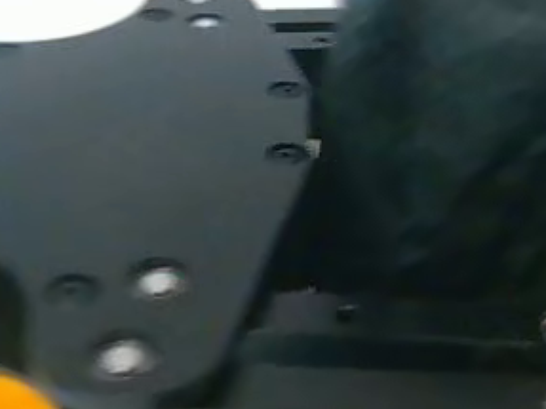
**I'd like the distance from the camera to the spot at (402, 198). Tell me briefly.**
8.6 centimeters or so.

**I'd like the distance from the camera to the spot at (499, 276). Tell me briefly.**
8.3 centimeters or so.

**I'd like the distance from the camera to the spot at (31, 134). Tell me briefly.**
11.5 centimeters or so.

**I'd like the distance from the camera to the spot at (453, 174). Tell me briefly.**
8.1 centimeters or so.

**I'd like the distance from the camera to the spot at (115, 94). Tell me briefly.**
12.4 centimeters or so.

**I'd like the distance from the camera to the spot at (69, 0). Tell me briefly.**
55.4 centimeters or so.

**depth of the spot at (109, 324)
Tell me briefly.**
Somewhere near 8.5 centimeters.

